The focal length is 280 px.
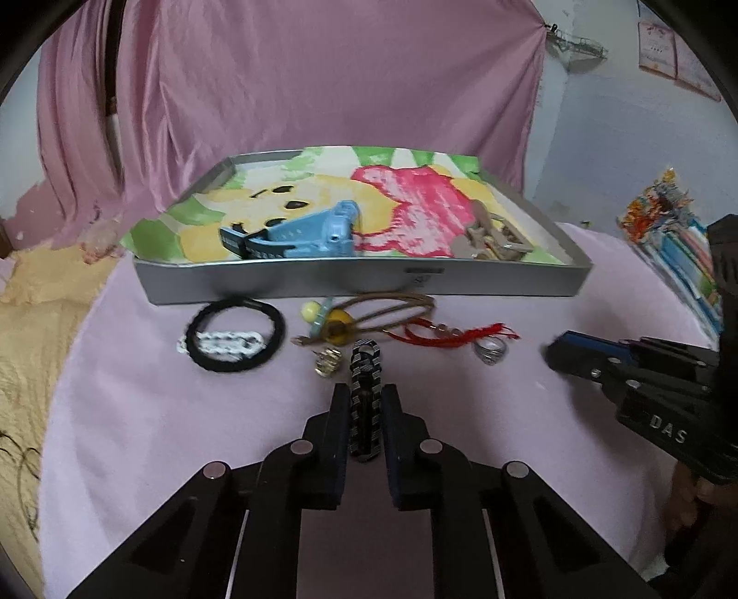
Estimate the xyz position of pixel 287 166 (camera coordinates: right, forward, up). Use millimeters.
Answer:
(-98, 309, 194)

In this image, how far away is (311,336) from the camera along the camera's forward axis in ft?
0.465

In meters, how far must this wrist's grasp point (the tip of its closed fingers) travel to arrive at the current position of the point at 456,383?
0.048

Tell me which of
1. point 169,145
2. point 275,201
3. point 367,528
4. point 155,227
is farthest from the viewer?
point 169,145

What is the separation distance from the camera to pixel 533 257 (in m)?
0.230

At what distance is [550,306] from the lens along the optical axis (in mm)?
191

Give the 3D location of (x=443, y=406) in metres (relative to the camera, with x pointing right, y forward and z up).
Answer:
(0.037, 0.129, -0.041)

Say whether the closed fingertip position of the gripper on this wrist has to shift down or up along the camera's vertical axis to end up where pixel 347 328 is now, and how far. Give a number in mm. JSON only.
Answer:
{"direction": "up", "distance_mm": 31}

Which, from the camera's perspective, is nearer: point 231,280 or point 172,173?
point 231,280

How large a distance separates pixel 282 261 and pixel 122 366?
0.116 m

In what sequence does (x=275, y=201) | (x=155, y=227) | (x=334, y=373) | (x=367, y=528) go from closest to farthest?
(x=367, y=528) < (x=334, y=373) < (x=155, y=227) < (x=275, y=201)

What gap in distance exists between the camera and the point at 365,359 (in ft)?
0.435

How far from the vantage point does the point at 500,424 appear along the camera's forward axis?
0.123 meters

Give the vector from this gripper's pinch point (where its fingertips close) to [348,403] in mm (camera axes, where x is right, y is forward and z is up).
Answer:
(-6, -32, 5)

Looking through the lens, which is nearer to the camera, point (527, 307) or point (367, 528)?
point (367, 528)

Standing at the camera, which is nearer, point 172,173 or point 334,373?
point 334,373

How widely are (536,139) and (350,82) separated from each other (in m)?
0.886

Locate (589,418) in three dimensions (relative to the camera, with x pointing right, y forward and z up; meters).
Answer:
(0.137, 0.125, -0.059)

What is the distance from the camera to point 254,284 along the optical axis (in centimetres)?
15.2

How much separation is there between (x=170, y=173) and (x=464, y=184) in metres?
0.773

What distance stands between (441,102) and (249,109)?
0.642 m

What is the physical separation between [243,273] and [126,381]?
0.308 ft

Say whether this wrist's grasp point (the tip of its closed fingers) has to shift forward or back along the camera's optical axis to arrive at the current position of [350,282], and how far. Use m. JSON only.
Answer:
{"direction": "forward", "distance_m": 0.029}

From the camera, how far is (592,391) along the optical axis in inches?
5.46

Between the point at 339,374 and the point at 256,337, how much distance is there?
0.047 metres

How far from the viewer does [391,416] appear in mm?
92

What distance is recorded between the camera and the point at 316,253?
151 mm
